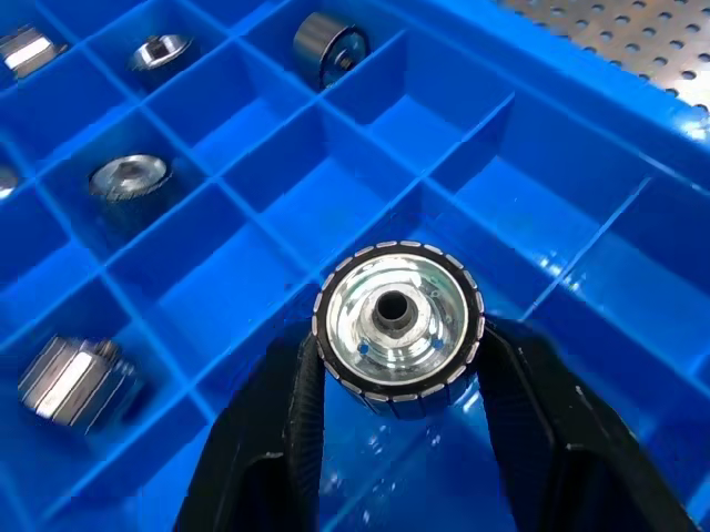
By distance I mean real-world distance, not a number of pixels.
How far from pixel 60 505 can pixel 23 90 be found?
7.22 inches

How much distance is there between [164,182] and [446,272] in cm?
13.4

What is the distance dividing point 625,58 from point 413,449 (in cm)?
28.5

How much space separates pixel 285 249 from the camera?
169 millimetres

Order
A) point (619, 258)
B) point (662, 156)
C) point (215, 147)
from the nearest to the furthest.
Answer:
1. point (662, 156)
2. point (619, 258)
3. point (215, 147)

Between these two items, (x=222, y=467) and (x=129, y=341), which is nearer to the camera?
(x=222, y=467)

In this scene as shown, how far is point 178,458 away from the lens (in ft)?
0.50

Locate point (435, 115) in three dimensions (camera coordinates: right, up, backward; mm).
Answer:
(38, 74, -211)

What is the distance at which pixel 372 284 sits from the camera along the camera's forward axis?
0.328ft

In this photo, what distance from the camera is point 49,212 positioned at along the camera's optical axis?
0.612 ft

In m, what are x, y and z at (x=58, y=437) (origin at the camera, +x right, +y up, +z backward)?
(-0.101, -0.057, -0.147)

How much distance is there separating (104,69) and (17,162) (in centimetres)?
5.9

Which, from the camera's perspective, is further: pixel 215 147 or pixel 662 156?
pixel 215 147

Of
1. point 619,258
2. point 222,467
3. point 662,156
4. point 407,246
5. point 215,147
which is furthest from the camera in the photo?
point 215,147

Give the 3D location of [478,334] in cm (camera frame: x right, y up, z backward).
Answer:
(2.5, -1.3, -9.0)

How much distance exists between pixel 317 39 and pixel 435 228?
10.3 centimetres

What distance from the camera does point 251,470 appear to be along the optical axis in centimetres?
6.2

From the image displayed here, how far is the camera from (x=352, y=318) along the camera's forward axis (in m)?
0.10

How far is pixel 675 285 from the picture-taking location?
0.16 m

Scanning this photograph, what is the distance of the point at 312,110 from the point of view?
18.0 cm

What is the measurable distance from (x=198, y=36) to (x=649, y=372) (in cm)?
23.9

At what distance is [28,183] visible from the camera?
17.5 cm

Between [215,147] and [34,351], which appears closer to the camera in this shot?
[34,351]
